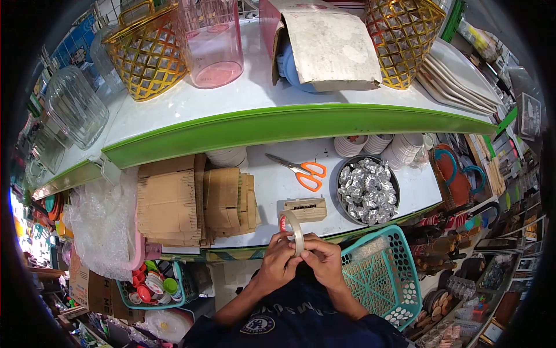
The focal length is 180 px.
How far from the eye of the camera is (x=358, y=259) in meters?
0.55

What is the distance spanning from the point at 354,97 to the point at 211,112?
0.471ft

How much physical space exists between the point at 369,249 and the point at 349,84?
0.63 m

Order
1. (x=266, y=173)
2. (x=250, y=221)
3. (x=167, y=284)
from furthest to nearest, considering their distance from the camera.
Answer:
(x=167, y=284) > (x=266, y=173) > (x=250, y=221)

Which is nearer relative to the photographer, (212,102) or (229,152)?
(212,102)

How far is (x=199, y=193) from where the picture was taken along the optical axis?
0.35m

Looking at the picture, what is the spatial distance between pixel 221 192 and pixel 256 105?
269 millimetres

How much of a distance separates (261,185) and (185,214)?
235 mm

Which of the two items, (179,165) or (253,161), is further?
(253,161)

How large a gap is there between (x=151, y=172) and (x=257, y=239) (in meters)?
0.31

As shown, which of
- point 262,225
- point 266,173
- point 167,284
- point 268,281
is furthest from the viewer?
point 167,284

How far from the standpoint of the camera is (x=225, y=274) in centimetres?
124.6

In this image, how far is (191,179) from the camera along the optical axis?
33.1cm

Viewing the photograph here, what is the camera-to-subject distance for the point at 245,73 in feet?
0.58

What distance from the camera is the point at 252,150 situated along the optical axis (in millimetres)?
532

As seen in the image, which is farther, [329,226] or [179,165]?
[329,226]

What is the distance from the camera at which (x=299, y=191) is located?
49.4cm

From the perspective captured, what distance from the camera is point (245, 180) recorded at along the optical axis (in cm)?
43.1

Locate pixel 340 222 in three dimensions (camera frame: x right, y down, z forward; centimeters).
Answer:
(16.2, 13.9, 45.8)

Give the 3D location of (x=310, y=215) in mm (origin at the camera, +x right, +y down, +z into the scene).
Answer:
(67, 104, 412)

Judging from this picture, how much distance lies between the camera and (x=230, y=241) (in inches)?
16.91

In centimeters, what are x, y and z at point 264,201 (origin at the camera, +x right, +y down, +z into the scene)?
(-4.7, 8.0, 47.9)

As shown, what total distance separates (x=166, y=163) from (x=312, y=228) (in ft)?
1.30
